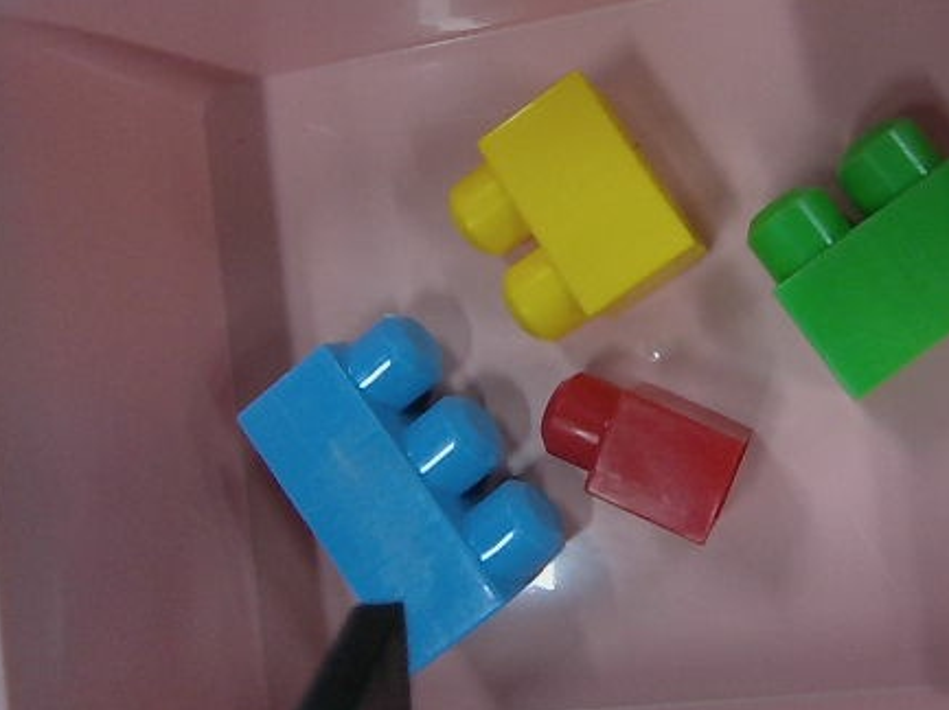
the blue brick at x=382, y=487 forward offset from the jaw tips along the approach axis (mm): 138
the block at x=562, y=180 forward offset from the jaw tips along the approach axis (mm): 143
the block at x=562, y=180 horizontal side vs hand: left
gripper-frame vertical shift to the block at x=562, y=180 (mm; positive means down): -65
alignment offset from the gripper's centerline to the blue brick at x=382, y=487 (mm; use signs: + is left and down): [83, 25]
